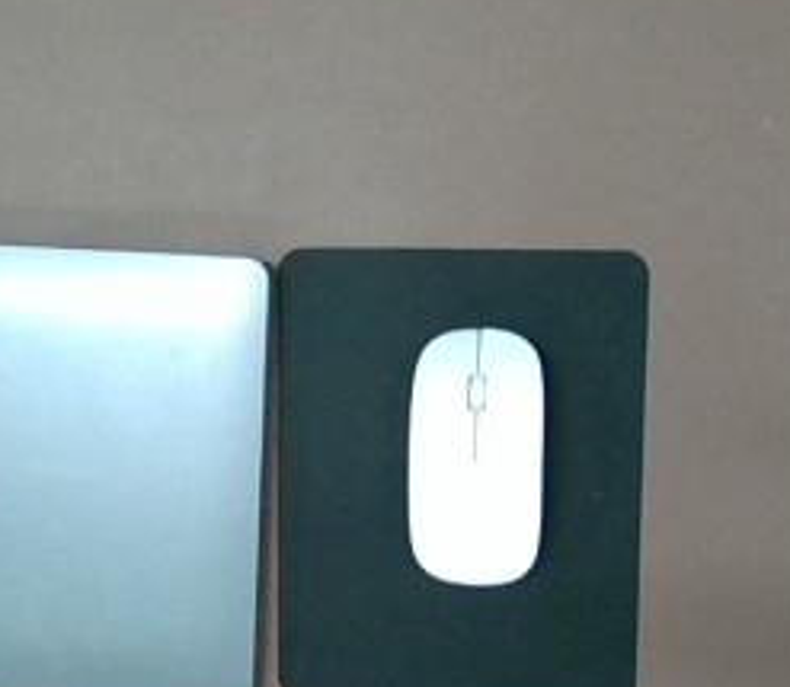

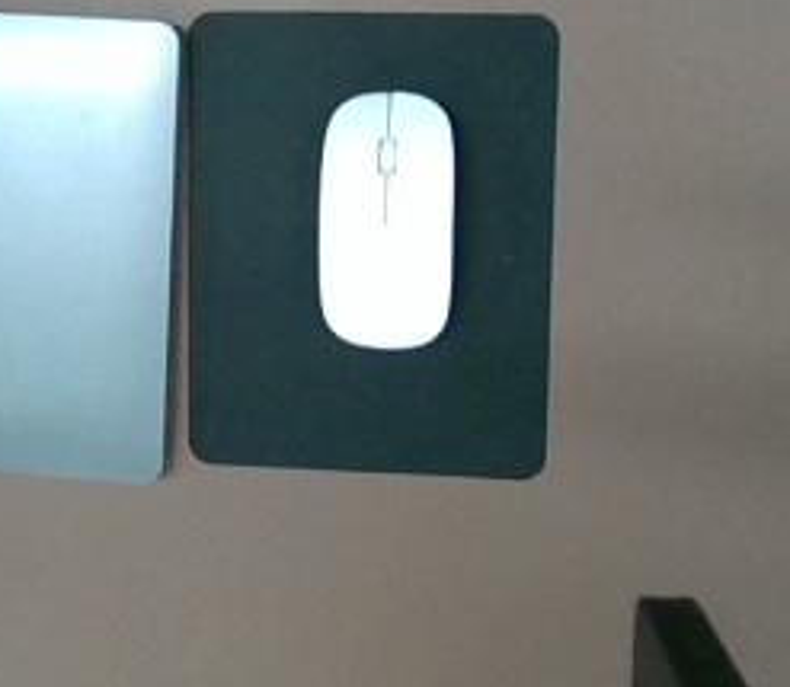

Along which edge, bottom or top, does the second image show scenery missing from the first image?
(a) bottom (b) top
a
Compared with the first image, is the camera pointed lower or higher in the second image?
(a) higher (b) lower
b
